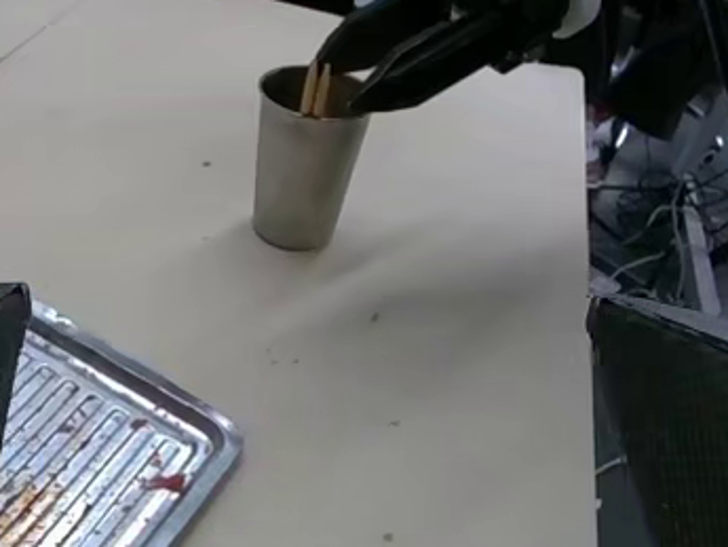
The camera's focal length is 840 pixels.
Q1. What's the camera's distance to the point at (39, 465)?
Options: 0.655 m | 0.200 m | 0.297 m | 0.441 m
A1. 0.297 m

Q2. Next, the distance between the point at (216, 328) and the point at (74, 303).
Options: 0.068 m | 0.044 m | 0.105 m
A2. 0.068 m

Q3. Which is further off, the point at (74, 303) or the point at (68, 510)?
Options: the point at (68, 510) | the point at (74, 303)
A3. the point at (74, 303)

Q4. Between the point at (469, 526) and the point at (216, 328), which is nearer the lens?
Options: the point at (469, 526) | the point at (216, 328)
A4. the point at (469, 526)

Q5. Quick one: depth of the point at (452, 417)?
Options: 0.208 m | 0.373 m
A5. 0.373 m

